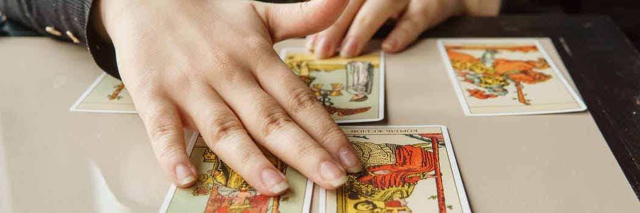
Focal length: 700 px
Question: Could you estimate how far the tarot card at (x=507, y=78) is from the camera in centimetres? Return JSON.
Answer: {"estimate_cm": 42.8}

